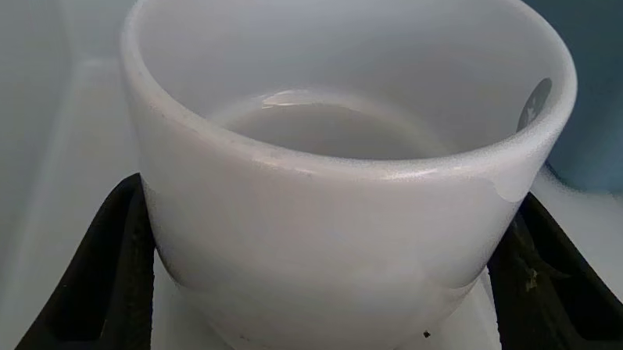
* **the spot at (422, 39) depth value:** 0.124 meters
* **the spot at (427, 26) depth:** 0.122 meters
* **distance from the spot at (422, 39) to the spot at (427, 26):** 0.003 meters
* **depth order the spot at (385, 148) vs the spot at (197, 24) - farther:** The spot at (385, 148)
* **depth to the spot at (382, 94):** 0.136 meters
